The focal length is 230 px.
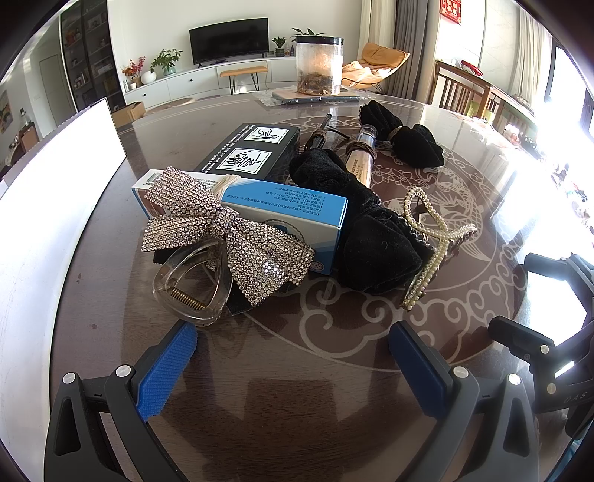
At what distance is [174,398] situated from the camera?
0.091 metres

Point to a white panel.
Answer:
[55, 186]

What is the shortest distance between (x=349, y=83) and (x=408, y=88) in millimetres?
960

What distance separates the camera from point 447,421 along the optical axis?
0.041 meters

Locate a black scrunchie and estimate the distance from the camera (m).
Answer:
(404,136), 0.202 m

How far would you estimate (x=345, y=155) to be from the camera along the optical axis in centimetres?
21.8

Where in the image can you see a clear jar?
[319, 65]

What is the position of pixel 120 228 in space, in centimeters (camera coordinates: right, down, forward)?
(-15.1, -2.5, 16.0)

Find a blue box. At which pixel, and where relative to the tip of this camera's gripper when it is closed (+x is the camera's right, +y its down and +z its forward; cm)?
(283,208), offset (-0.4, -5.7, -2.6)

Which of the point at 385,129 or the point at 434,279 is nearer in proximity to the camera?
the point at 434,279

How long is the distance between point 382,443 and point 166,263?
13.7 cm

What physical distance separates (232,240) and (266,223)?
0.022 metres

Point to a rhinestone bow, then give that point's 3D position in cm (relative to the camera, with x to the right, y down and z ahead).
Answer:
(226, 237), at (-2.8, -0.8, 9.4)

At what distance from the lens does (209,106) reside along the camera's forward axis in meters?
0.342

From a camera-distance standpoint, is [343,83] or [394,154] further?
[343,83]

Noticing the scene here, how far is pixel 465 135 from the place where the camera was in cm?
32.1

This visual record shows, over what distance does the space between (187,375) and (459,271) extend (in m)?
0.189

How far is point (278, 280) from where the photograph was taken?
0.320 feet

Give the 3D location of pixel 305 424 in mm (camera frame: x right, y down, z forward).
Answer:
(7, 80, 87)

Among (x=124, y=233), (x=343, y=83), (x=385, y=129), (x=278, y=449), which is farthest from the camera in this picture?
(x=343, y=83)

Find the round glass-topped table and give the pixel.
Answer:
(297, 408)

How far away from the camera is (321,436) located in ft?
0.273

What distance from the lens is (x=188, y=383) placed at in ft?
0.318
